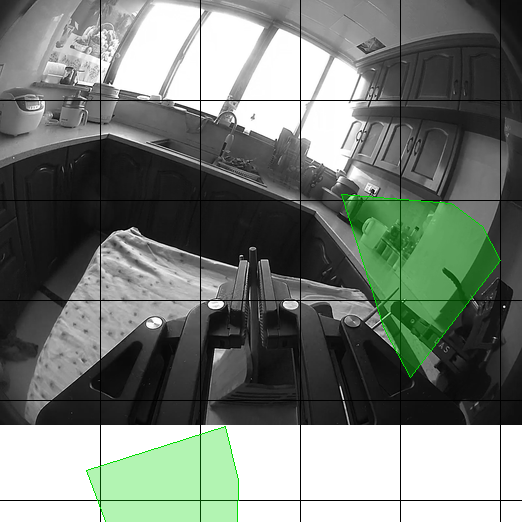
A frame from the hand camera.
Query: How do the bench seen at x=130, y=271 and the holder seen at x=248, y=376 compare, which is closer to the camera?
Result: the holder
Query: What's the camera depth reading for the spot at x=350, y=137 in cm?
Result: 156.3 cm
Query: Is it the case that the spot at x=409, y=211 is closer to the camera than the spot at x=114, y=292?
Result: no
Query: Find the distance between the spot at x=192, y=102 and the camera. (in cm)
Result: 158.9 cm
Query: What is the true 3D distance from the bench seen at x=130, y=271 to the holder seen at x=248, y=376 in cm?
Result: 29.9 cm
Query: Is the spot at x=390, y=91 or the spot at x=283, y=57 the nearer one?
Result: the spot at x=390, y=91
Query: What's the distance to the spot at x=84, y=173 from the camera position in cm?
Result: 85.0 cm
